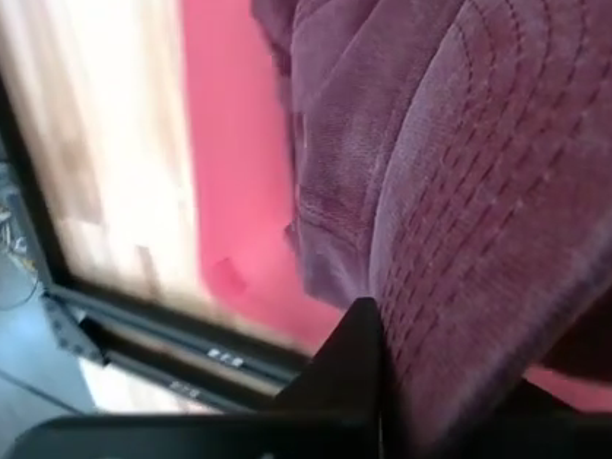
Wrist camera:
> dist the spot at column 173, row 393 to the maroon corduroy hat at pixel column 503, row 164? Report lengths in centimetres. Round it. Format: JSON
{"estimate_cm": 40}
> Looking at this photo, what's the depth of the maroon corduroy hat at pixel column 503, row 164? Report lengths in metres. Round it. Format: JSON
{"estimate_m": 0.08}
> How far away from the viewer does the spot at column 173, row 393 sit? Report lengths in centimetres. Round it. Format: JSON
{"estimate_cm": 41}
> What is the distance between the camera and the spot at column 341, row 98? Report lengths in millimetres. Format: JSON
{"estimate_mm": 137}
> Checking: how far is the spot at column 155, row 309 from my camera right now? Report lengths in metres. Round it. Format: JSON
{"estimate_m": 0.39}
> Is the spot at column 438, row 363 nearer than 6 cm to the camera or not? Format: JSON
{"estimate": false}
